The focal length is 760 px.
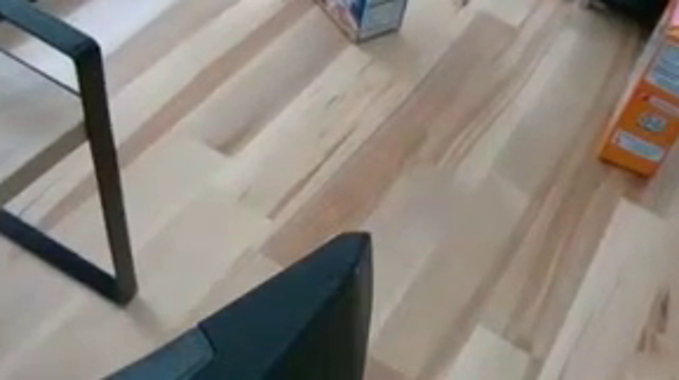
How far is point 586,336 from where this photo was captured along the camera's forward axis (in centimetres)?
43.6

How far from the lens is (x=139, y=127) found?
0.49 m

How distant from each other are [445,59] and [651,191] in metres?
0.18

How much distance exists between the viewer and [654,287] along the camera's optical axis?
46.1 cm

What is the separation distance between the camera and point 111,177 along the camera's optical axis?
0.34 m

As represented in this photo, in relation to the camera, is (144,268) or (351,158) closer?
(144,268)

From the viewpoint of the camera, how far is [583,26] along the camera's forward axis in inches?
24.14

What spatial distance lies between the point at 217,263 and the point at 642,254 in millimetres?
264

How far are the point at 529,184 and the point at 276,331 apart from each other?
447mm

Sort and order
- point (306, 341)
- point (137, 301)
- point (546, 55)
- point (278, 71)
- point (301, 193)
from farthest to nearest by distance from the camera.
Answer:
point (546, 55) > point (278, 71) > point (301, 193) > point (137, 301) > point (306, 341)

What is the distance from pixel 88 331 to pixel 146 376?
14.26 inches

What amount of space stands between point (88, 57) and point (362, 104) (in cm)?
26.8

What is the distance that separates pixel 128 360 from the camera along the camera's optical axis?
1.332 feet

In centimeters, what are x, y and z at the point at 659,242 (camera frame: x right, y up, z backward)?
(21.2, -3.6, -48.3)

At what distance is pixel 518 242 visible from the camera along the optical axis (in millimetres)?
471

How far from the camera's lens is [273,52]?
1.804 ft

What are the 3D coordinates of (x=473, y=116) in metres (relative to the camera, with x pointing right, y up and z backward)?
(0.096, 0.053, -0.534)

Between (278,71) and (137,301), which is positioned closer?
(137,301)

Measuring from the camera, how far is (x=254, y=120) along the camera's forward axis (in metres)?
0.51

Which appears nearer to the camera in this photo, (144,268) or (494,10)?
(144,268)

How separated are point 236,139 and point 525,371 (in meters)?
0.23

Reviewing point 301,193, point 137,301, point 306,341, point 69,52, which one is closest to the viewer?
point 306,341

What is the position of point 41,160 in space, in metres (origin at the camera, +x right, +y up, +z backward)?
(-0.105, 0.011, -0.295)
